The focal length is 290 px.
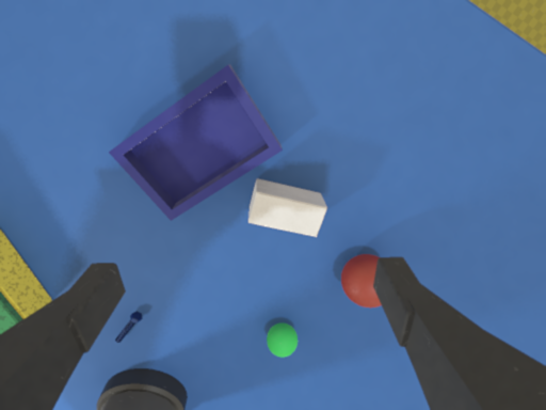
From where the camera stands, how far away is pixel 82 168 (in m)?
0.21

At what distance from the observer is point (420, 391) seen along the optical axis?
1.126 ft

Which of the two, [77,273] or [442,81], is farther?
[77,273]

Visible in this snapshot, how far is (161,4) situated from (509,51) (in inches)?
8.81

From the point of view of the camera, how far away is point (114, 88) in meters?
0.19

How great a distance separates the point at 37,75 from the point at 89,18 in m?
0.05

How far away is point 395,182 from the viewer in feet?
0.75

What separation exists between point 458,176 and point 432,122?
5.2 centimetres

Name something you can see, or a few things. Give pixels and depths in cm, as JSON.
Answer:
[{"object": "block", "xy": [287, 208], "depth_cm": 20.4}, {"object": "ball", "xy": [360, 280], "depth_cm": 22.5}, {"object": "bolt", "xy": [128, 327], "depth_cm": 27.3}, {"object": "tray", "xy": [198, 144], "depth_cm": 20.8}]

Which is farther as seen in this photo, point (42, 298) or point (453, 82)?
point (42, 298)

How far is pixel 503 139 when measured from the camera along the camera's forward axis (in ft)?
0.72

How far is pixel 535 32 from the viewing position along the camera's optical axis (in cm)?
90.7

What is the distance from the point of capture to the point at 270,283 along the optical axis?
267mm

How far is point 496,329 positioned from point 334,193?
241 millimetres

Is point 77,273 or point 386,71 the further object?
point 77,273

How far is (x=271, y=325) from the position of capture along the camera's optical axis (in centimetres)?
28.9

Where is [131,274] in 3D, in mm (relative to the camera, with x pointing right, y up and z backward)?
(-124, -61, -257)

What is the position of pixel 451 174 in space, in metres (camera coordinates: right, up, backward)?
(0.139, 0.024, -0.228)
